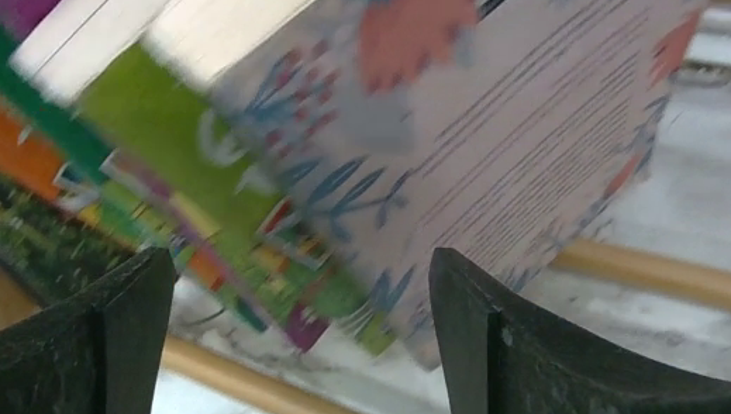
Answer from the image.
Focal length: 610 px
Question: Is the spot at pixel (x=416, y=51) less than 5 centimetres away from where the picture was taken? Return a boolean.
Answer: False

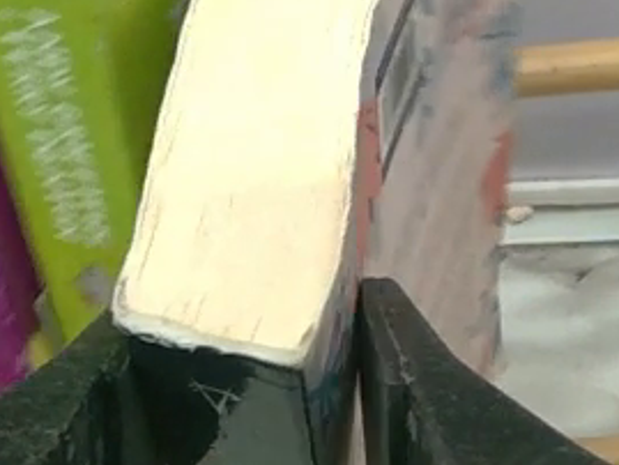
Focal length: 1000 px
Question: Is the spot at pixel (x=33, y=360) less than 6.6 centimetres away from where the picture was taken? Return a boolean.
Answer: False

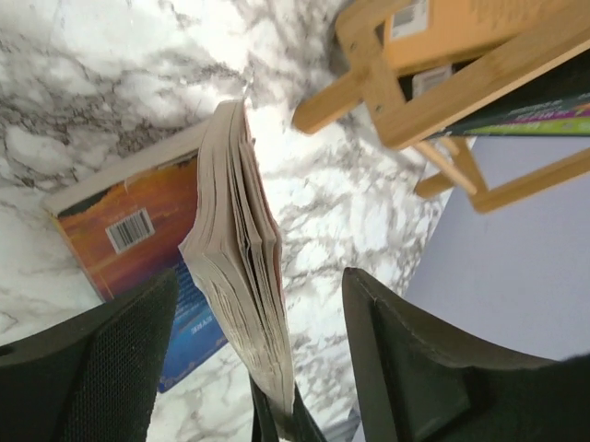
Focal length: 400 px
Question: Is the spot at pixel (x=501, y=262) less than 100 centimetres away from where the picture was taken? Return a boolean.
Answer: True

